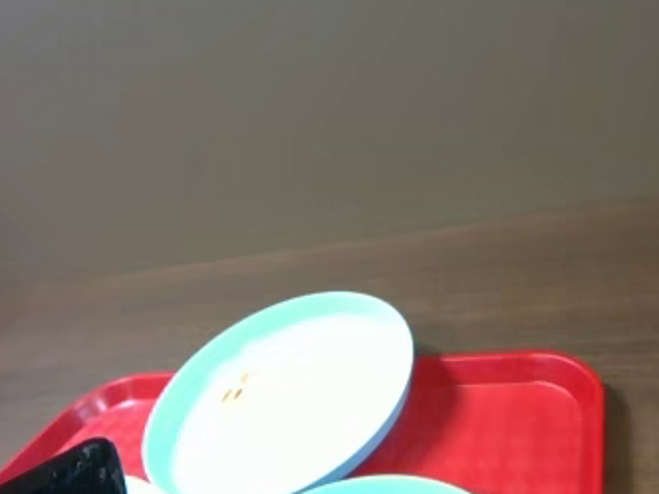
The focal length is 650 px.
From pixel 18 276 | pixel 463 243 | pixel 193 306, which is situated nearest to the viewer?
pixel 463 243

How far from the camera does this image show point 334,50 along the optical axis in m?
0.600

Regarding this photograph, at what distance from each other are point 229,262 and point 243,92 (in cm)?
20.1

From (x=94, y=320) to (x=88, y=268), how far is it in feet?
0.502

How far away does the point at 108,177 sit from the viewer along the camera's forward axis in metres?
0.783

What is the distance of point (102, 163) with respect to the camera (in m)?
0.776

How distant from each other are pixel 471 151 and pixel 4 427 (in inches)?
18.36

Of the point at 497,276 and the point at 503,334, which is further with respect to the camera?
the point at 497,276

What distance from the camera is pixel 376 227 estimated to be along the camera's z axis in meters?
0.674

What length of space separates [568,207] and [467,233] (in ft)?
0.327

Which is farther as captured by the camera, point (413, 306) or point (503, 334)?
point (413, 306)

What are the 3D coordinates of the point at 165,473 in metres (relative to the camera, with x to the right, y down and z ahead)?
(-0.098, 0.139, 0.418)

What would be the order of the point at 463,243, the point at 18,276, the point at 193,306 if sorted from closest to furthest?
the point at 463,243, the point at 193,306, the point at 18,276

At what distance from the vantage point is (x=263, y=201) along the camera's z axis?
2.345ft

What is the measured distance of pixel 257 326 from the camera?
50.9cm

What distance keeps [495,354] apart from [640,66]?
0.282 metres

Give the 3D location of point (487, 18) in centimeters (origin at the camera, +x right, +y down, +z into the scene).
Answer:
(13.5, -19.5, 53.1)

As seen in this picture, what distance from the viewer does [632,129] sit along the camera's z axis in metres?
0.524

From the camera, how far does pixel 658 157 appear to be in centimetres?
52.6

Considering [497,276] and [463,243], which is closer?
[497,276]

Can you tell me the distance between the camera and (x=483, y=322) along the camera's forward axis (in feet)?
1.540

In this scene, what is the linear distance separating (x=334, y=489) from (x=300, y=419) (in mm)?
96

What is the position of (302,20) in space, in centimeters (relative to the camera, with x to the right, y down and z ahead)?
(-2.2, -20.8, 59.8)
